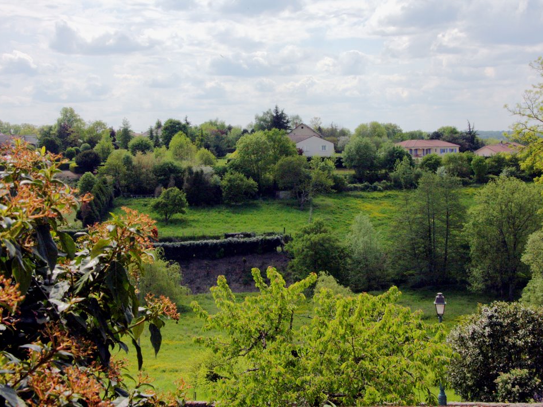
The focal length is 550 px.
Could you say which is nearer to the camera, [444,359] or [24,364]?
[24,364]

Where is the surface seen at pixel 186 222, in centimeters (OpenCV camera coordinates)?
(-801, 180, 5168)

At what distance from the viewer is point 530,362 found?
16.7 metres

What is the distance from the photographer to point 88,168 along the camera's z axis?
63329 mm

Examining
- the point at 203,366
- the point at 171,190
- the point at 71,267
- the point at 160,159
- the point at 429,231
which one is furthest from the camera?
the point at 160,159

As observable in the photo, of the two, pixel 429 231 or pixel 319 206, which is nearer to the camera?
pixel 429 231

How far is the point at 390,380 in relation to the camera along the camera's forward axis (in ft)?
34.1

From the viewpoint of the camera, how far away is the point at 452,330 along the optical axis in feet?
61.4

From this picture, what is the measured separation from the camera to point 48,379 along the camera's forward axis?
319 centimetres

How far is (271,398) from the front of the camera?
10.8 metres

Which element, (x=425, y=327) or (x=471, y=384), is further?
(x=471, y=384)

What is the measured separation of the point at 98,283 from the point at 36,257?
47 cm

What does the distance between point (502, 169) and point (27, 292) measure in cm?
6655

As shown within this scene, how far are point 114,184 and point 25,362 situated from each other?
2228 inches

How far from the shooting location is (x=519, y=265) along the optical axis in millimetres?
39120

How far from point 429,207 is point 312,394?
3602cm

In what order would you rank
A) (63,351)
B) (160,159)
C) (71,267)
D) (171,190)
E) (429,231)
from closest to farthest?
(63,351)
(71,267)
(429,231)
(171,190)
(160,159)

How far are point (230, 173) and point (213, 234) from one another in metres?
12.9

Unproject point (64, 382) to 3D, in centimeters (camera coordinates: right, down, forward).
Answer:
(-130, 112, 348)

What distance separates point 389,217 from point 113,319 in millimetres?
51528

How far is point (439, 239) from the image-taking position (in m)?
43.8

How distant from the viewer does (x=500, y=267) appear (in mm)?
39290

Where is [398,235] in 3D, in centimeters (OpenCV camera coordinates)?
(1024, 262, 4436)
